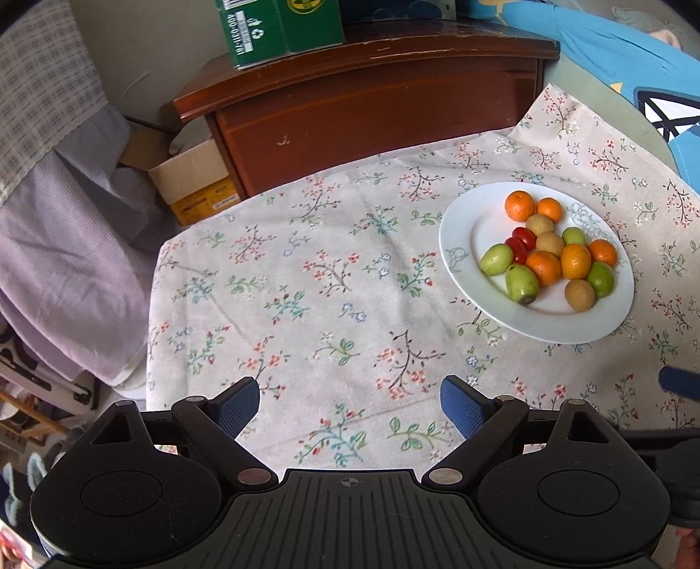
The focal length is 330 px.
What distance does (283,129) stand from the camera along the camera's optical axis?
322 millimetres

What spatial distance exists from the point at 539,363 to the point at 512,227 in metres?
0.15

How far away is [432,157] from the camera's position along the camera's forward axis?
0.39 meters

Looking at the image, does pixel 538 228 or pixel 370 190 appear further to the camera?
pixel 370 190

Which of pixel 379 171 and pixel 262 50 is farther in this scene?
pixel 379 171

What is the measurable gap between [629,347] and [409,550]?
28.0 centimetres

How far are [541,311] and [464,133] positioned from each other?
0.924ft

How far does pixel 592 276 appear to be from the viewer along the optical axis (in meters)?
0.22

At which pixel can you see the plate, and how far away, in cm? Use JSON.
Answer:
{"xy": [559, 324], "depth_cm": 22.1}

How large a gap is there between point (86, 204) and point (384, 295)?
42.5 cm

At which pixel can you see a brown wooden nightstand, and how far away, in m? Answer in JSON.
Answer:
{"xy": [372, 114], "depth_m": 0.336}

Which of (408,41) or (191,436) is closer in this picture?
(191,436)

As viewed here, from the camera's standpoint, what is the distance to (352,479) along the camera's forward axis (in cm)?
6.0

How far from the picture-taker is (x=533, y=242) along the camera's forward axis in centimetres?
26.4

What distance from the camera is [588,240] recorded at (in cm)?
26.8

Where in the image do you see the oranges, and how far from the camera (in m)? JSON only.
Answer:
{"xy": [544, 267], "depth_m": 0.234}

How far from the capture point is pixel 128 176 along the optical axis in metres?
0.39

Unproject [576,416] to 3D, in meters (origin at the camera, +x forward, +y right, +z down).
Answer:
(0.077, 0.068, 0.034)

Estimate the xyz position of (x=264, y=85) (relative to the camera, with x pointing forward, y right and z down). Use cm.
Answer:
(26.3, -8.5, -21.4)

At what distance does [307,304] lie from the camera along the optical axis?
0.28m

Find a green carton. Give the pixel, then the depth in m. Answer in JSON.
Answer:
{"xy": [280, 31], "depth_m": 0.226}
